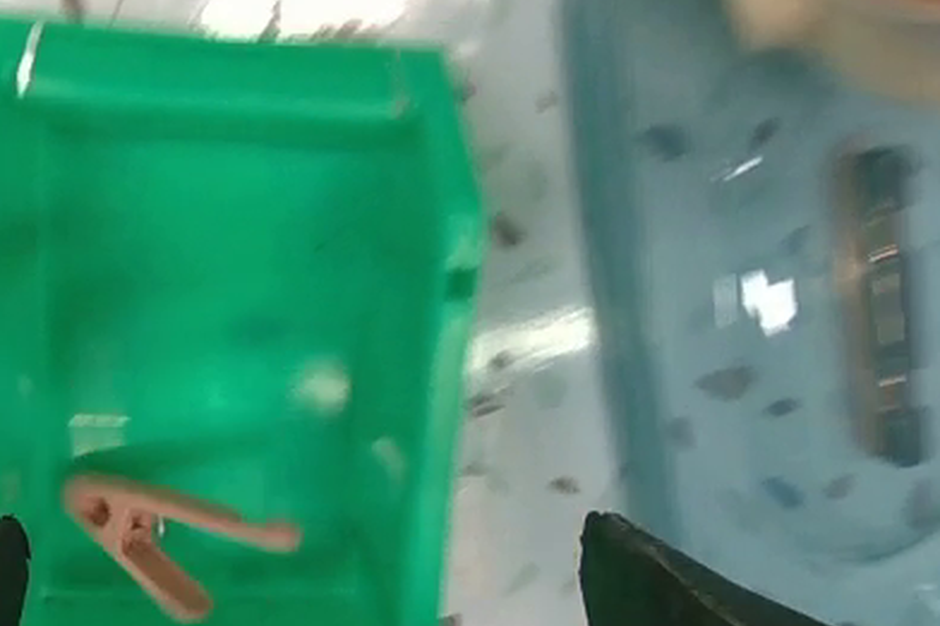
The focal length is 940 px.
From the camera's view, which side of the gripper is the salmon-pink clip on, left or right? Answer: Left.
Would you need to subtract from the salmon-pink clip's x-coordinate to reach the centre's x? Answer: No.
